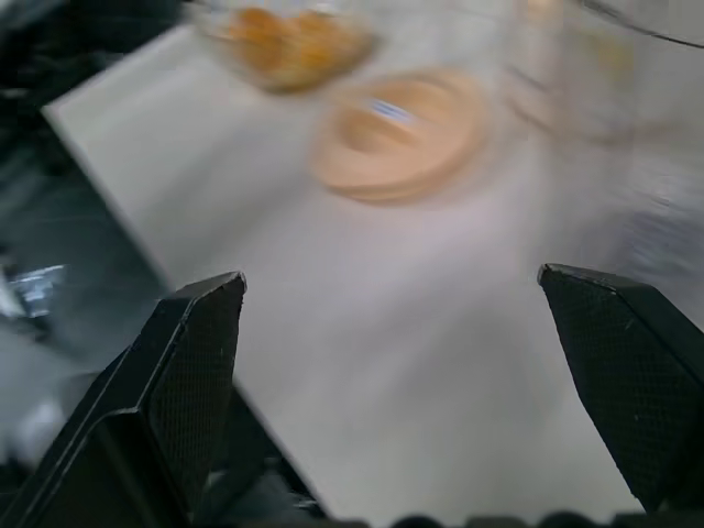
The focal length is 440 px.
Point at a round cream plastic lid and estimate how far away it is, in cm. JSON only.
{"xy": [399, 134], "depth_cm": 31.7}
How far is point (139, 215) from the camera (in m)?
0.36
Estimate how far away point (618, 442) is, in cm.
7.4
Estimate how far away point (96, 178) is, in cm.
40.6
